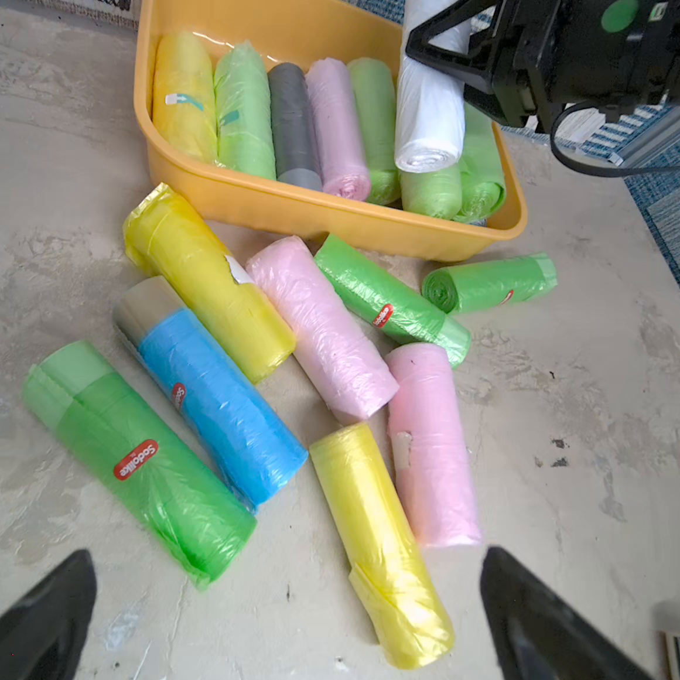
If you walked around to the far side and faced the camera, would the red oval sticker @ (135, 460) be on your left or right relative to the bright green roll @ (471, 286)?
right

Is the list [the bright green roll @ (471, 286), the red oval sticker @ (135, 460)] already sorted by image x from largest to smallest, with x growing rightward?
yes

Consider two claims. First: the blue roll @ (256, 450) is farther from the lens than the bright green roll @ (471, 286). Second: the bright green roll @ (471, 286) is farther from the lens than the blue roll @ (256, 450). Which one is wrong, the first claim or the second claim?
the first claim

